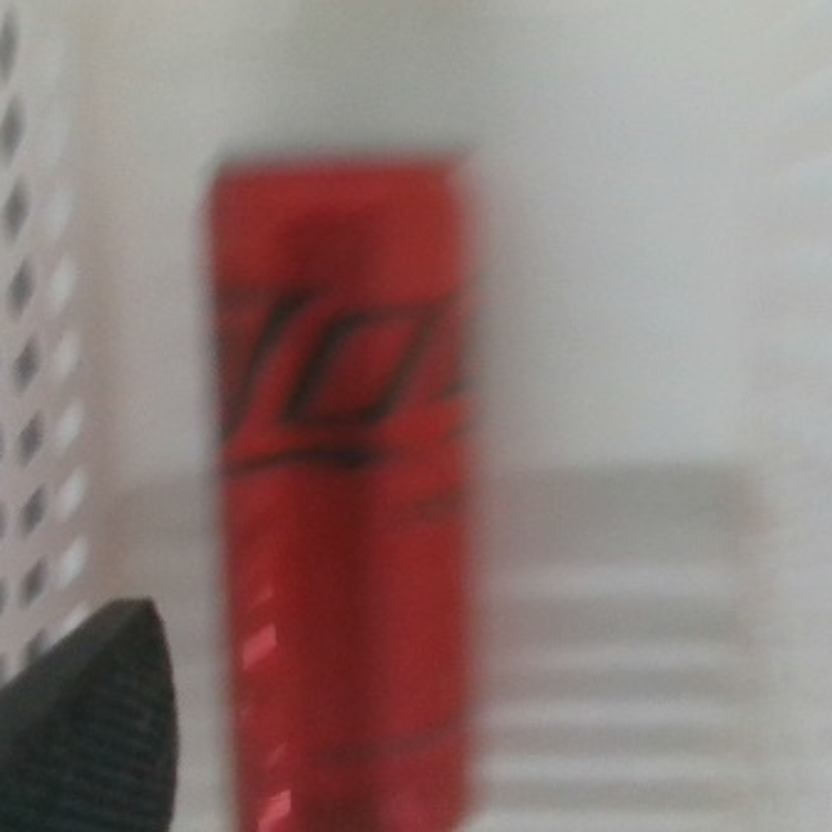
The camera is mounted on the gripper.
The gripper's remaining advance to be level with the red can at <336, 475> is 0.077 meters.
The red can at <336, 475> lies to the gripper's left.
